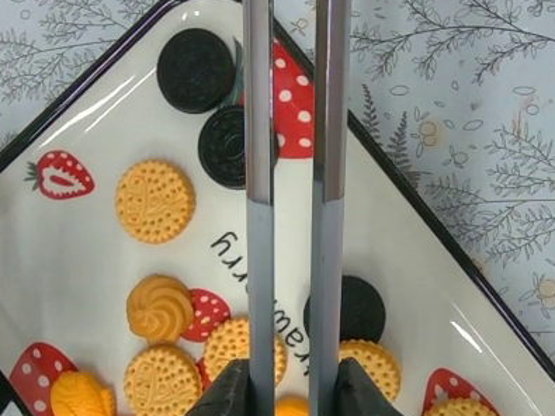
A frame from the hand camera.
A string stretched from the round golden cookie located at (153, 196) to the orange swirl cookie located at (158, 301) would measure 6 cm.
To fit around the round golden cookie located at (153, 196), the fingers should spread 5 cm.
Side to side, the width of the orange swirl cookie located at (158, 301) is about 4 cm.
